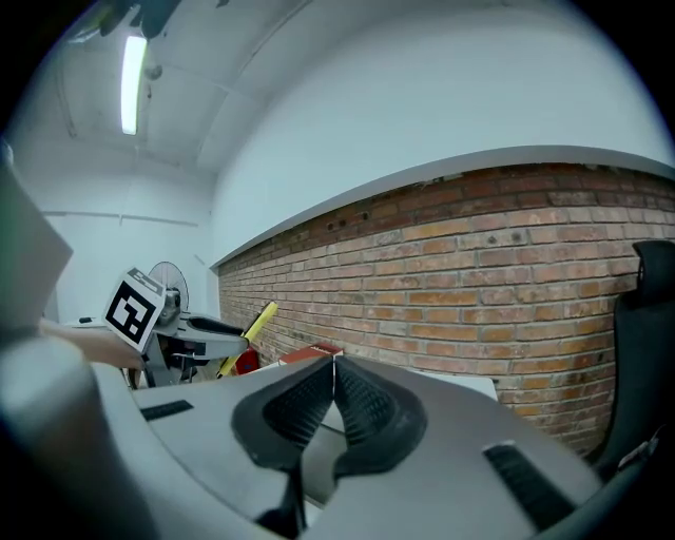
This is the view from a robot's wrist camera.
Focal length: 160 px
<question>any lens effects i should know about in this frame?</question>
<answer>Strong fisheye distortion with dark corners</answer>
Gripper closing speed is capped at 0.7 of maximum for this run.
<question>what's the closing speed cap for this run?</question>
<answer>The closing speed is capped at 0.7 of maximum.</answer>
<question>Of the surface at [429, 173] and the surface at [226, 367], which lies nearer to the camera?</question>
<answer>surface at [226, 367]</answer>
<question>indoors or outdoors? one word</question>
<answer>Indoors</answer>
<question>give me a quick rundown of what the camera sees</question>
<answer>Wide fisheye view from a gripper, with its dark textured fingers closed at the bottom centre. Behind it is a brick wall with white wall above, and a dark chair-like object at the right edge. On the left there's a second gripper-like device with a black-and-white square marker, a fan behind it, and a lit ceiling tube.</answer>
